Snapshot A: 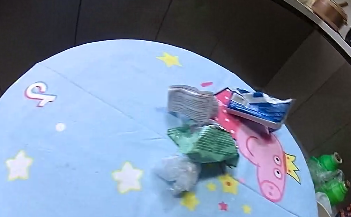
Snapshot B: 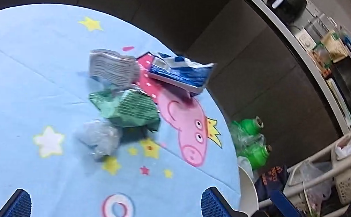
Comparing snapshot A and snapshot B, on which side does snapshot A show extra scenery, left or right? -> Left
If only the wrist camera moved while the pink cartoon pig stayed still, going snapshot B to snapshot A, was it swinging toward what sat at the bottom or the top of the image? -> The top
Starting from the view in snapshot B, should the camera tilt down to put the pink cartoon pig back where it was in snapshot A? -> No
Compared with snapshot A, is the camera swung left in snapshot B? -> No
